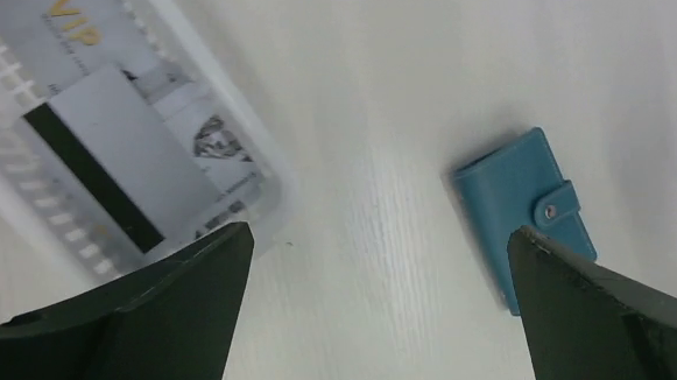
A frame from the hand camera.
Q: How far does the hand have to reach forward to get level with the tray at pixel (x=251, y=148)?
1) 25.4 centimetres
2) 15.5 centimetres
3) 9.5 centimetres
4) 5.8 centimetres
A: 3
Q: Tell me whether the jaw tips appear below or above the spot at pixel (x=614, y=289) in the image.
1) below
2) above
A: 2
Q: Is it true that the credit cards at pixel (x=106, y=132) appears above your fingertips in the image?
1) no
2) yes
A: 2
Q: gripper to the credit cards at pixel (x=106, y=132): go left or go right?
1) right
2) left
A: 2
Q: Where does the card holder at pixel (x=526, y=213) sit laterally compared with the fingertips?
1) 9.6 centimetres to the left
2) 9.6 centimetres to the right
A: 2
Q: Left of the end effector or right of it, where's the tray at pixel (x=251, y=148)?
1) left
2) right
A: 1
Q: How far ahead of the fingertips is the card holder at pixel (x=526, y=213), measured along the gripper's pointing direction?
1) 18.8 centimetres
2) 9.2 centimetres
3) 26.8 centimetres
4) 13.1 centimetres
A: 2
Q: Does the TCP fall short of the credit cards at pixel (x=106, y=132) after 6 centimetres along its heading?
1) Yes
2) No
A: 1
